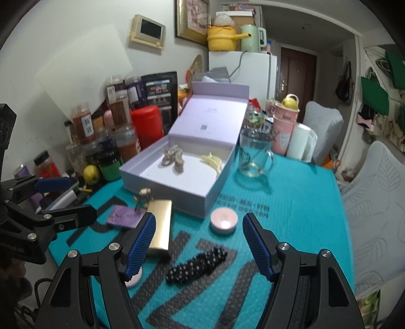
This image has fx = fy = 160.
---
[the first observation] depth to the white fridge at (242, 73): 92 cm
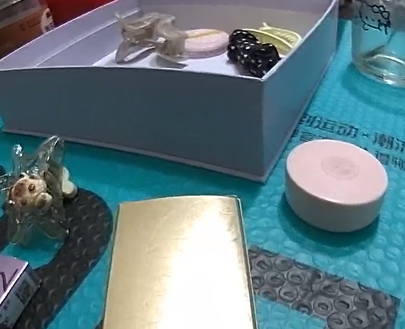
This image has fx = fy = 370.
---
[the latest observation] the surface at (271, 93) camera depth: 17 cm
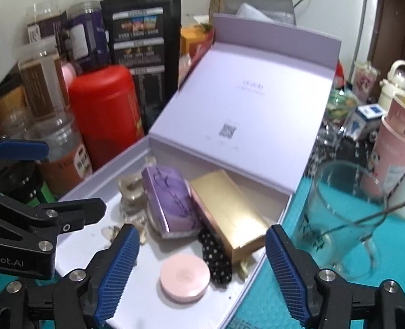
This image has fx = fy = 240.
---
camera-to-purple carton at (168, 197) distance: 26 cm
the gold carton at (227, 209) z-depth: 24 cm
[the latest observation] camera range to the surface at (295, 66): 33 cm
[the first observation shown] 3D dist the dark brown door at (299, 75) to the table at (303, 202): 388 cm
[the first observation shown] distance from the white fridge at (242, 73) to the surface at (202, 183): 96 cm
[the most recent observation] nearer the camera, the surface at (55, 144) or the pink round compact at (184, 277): the pink round compact at (184, 277)
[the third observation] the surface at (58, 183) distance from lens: 29 cm
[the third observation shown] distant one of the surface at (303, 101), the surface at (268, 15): the surface at (268, 15)
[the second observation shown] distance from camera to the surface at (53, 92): 23 cm
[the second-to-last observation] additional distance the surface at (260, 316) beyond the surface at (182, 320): 3 cm
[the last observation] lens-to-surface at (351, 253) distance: 25 cm
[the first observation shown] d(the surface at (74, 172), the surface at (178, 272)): 44 cm
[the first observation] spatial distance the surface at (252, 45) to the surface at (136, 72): 84 cm
